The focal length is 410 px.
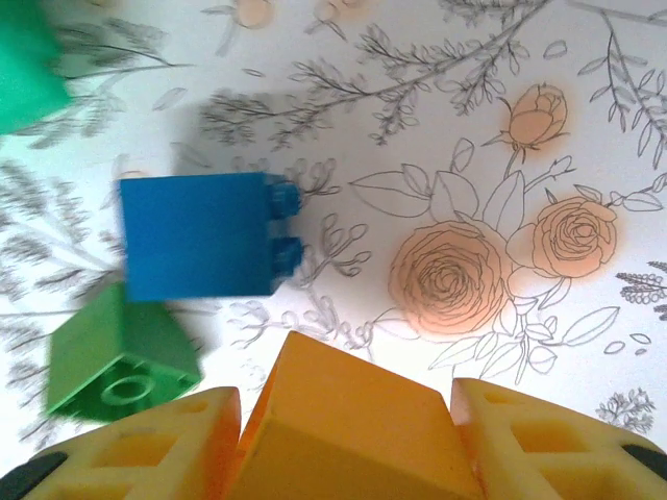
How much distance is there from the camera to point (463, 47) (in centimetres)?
12.2

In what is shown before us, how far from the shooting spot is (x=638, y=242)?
128 millimetres

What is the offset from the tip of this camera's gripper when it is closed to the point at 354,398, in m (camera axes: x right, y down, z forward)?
(0.002, -0.008, -0.017)

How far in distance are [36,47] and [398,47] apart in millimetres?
103

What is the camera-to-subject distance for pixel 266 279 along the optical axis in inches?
4.06

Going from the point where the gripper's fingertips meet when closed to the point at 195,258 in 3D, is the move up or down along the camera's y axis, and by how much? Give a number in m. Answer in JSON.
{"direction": "up", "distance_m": 0.033}

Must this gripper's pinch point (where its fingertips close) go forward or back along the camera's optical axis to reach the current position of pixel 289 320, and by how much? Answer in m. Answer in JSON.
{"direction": "forward", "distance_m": 0.044}

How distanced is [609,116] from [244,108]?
112 millimetres

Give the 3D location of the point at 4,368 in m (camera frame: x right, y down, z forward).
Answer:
(-0.120, 0.043, 0.146)

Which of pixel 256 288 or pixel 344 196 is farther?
pixel 344 196

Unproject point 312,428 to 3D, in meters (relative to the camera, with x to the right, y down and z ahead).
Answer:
(-0.004, 0.028, 0.063)

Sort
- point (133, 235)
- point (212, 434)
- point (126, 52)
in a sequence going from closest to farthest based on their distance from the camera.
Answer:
point (212, 434)
point (133, 235)
point (126, 52)

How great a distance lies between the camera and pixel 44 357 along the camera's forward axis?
144 millimetres

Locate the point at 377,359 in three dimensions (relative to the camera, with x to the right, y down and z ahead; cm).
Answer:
(1.4, 3.7, 13.8)

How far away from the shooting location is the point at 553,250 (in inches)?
5.11

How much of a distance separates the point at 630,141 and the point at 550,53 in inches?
1.43

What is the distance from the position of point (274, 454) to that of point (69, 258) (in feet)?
0.377

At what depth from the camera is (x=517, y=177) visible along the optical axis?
0.127 meters

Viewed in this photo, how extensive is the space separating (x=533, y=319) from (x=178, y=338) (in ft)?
0.384

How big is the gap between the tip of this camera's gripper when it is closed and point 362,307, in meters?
0.046

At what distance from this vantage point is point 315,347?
88mm

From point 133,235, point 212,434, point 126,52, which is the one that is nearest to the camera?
point 212,434

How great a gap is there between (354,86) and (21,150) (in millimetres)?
112

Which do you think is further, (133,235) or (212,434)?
(133,235)

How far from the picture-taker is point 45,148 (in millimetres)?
133

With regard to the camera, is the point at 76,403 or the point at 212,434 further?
the point at 76,403

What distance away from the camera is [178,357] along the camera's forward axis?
0.127m
